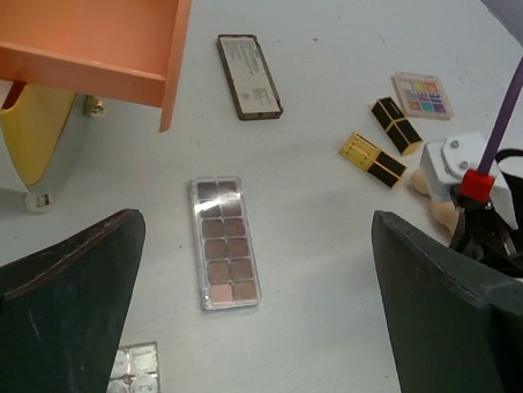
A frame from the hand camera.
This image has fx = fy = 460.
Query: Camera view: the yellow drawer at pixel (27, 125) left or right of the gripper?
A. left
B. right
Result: A
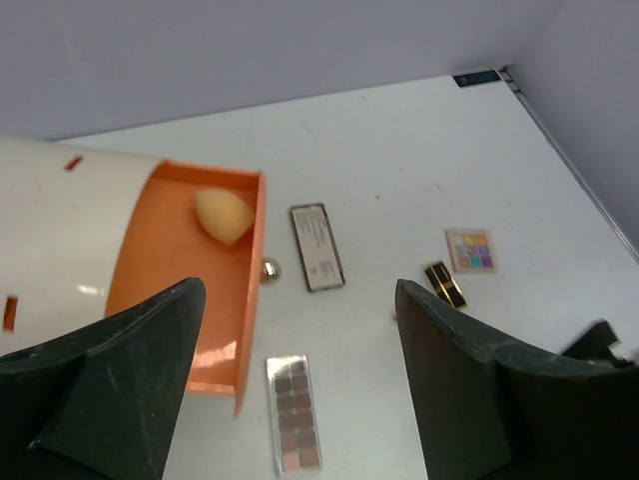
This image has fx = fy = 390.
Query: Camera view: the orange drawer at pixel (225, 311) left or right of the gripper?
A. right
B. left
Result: B
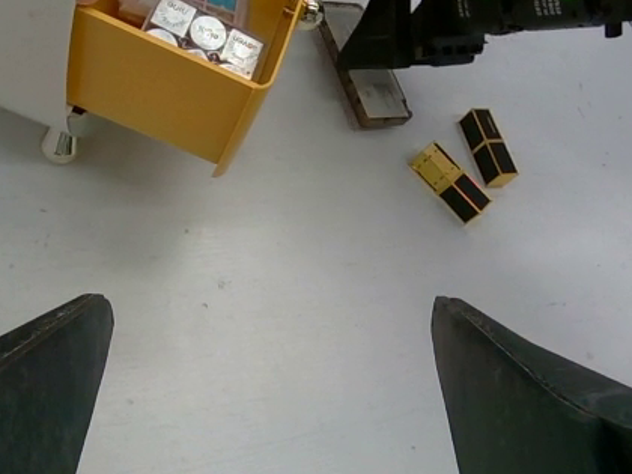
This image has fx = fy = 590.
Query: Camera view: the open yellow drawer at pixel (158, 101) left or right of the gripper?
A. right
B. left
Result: B
